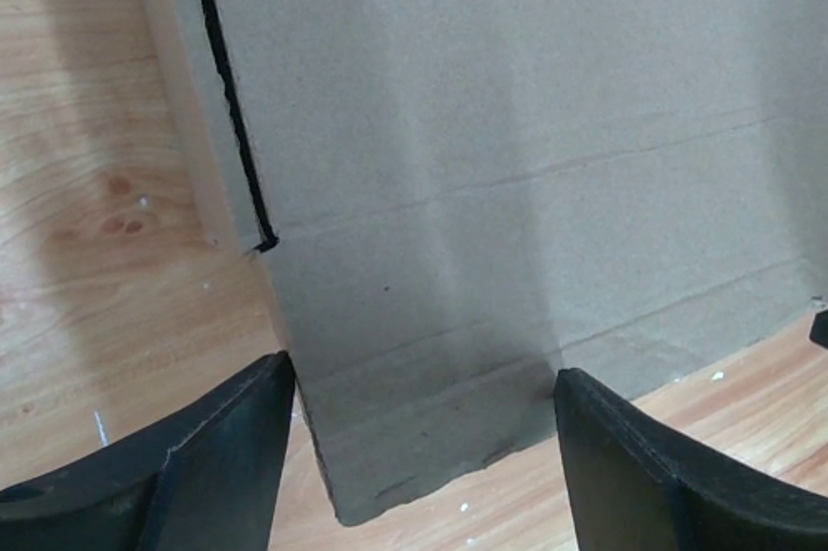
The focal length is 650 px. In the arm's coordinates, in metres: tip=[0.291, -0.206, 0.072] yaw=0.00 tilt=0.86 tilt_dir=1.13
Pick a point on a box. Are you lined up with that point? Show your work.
Box: pixel (523, 135)
Where the gripper would land if lowered vertically: (421, 373)
Gap right in the image ≈ 0.020 m
Gap up in the image ≈ 0.054 m
Image right, in the arm's axes = (cos(yaw), sin(yaw)) = (cos(0.00), sin(0.00)) = (1.000, 0.000)
Image up, in the arm's axes = (-sin(yaw), cos(yaw)) = (0.000, 1.000)
Move = gap right × image right + gap up × image up = 0.020 × (1.000, 0.000) + 0.054 × (0.000, 1.000) = (0.020, 0.054) m
New position = tip + move = (0.291, -0.206) + (0.020, 0.054) = (0.311, -0.152) m
Length of the move = √(0.020² + 0.054²) = 0.058 m
Lined up (within 0.02 m)? 0.058 ≥ 0.02, so no
